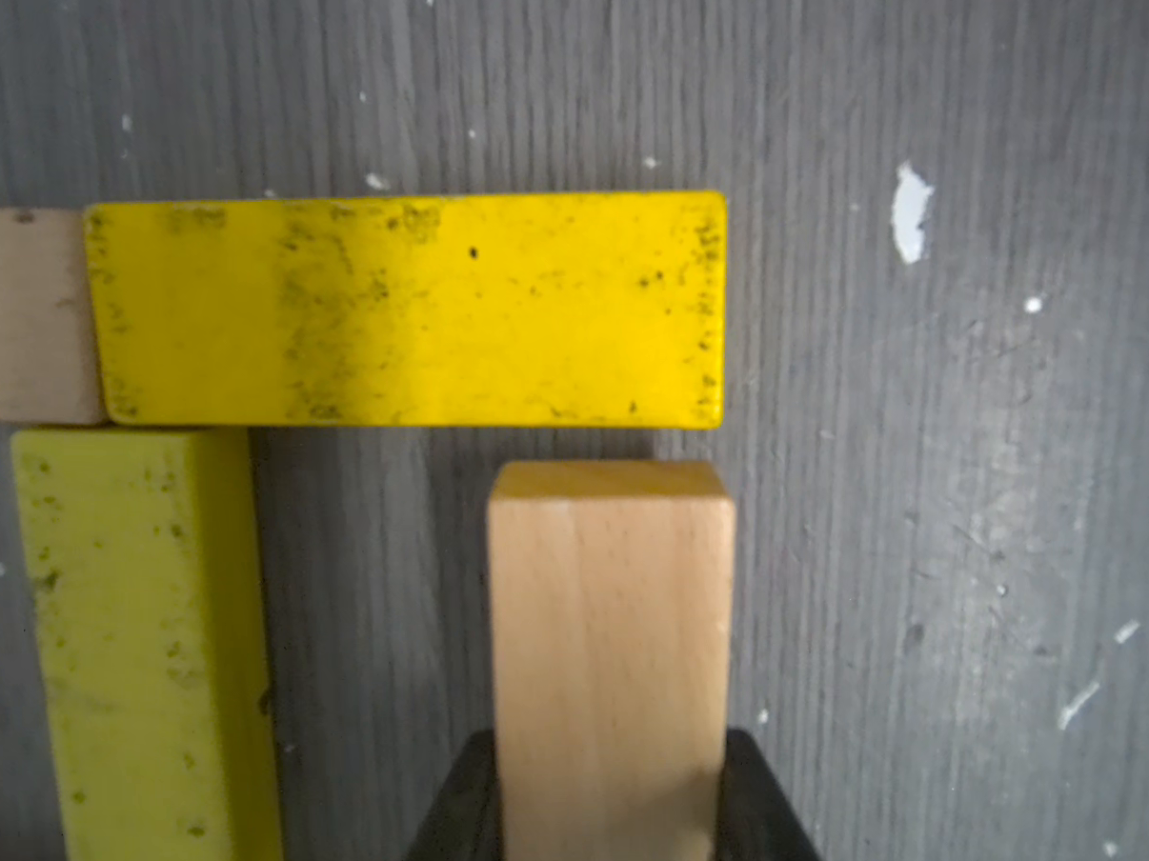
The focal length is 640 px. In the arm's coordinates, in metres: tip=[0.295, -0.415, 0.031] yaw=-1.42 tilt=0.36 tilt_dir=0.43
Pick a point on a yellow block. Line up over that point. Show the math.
Yellow block: pixel (502, 307)
Where the gripper would land: (599, 771)
Offset right in the picture ≈ -0.014 m
Offset up in the picture ≈ 0.064 m
Picture right, in the arm's axes = (cos(yaw), sin(yaw)) = (cos(-1.42), sin(-1.42)) = (0.150, -0.989)
Picture up, in the arm's axes = (-sin(yaw), cos(yaw)) = (0.989, 0.150)
Move = offset right × picture right + offset up × picture up = -0.014 × (0.150, -0.989) + 0.064 × (0.989, 0.150) = (0.061, 0.023) m
Goal = tip + move = (0.295, -0.415) + (0.061, 0.023) = (0.356, -0.392) m
Distance to move = √(0.061² + 0.023²) = 0.065 m
Lined up to begin with (within 0.02 m)? 0.065 ≥ 0.02, so no
